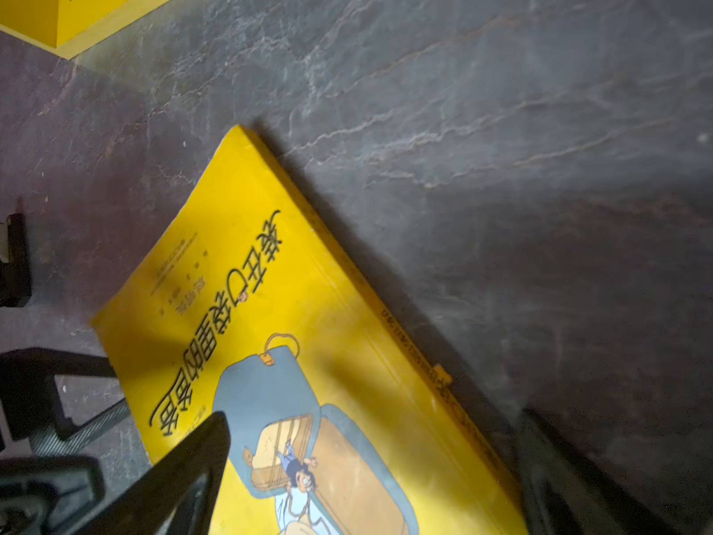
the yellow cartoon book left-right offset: 5.2 centimetres left
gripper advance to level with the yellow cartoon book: 4.8 centimetres
